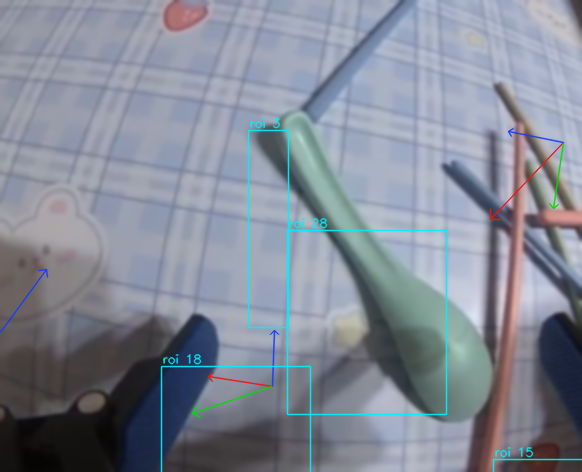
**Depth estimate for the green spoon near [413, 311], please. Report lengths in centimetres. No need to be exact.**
15 centimetres

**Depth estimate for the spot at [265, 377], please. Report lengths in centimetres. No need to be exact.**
15 centimetres

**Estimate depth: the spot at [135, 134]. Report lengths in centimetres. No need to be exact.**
17 centimetres

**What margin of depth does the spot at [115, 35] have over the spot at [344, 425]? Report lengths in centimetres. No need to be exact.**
3 centimetres

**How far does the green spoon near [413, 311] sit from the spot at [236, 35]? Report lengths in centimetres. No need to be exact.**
16 centimetres

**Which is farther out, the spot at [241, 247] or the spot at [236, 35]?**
the spot at [236, 35]

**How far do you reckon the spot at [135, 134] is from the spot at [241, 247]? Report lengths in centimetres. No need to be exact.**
7 centimetres

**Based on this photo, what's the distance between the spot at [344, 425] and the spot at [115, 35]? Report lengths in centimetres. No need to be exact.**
21 centimetres

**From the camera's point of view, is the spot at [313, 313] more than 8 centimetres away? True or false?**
true

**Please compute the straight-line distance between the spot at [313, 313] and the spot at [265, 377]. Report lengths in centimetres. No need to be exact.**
3 centimetres

